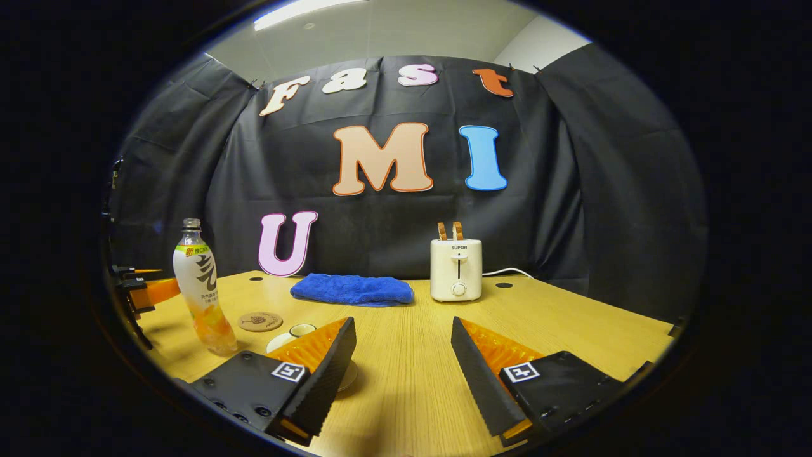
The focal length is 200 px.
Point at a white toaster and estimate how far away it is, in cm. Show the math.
Pixel: (455, 252)
Endpoints: (430, 270), (481, 270)
Span in the image = 481 - 430 = 51 px
Physical span: about 12.2 cm
Distance = focal length * physical span / span in the image = 200 * 12.2 / 51 = 47.8 cm
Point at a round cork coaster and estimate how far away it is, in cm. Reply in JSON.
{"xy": [257, 321], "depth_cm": 27.0}
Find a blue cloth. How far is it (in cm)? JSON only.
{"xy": [379, 292], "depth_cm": 46.0}
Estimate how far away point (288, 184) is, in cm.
76.1
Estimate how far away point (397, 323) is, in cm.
34.9
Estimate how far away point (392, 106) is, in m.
0.74
